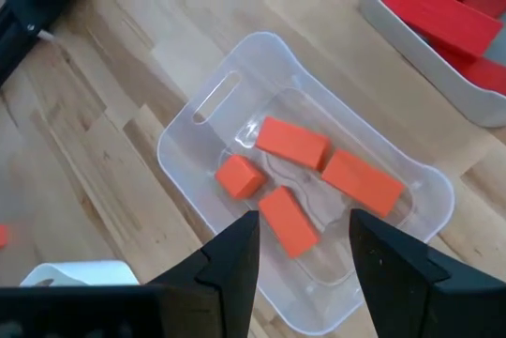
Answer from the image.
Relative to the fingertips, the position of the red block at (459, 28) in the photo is higher.
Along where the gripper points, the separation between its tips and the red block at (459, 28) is 164 millimetres.
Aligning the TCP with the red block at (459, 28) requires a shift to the right.
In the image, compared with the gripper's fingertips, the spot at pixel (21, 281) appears lower.
